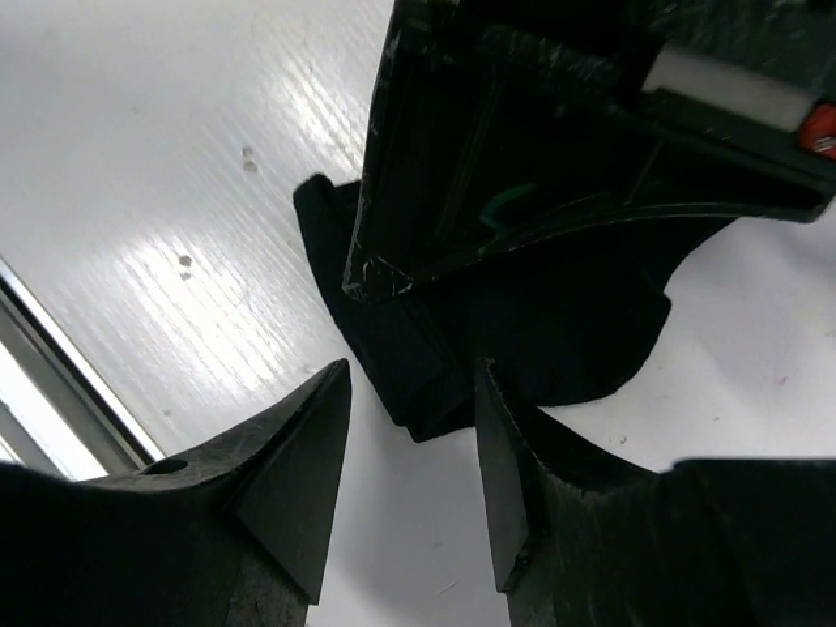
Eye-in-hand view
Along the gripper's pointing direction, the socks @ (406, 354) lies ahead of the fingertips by 0.018 m.
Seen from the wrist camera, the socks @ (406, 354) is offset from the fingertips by 0.002 m to the left.
